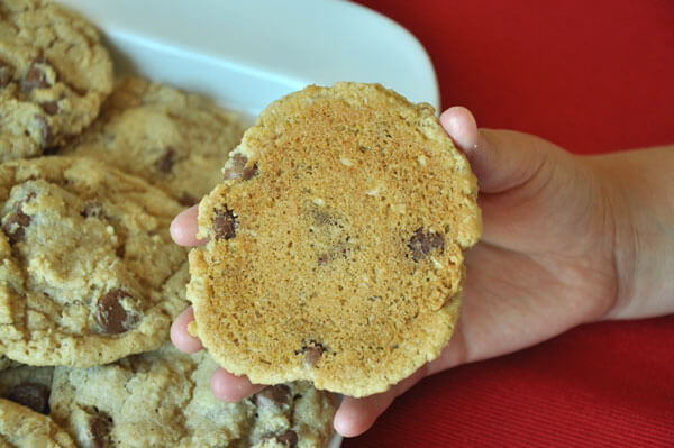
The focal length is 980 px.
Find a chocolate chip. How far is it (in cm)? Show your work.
Pixel: (32, 396)
Opposite edges: (9, 390), (48, 402)
Span in the image = sqrt((48 - 9)**2 + (402 - 390)**2) = 41 px
Real span ~ 1.2 cm
Distance = focal length * real span / span in the image = 980 * 1.2 / 41 = 28.7 cm
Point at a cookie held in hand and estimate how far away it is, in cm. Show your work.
Pixel: (336, 243)
Opposite edges: (266, 382), (403, 99)
Span in the image = sqrt((403 - 266)**2 + (382 - 99)**2) = 314 px
Real span ~ 8.4 cm
Distance = focal length * real span / span in the image = 980 * 8.4 / 314 = 26.2 cm
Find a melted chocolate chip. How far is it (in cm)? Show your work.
Pixel: (114, 312)
Opposite edges: (109, 291), (118, 332)
Span in the image = sqrt((118 - 109)**2 + (332 - 291)**2) = 42 px
Real span ~ 1.2 cm
Distance = focal length * real span / span in the image = 980 * 1.2 / 42 = 28.0 cm
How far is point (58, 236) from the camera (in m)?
0.289
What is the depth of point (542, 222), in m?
0.333
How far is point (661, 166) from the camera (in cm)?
36.7
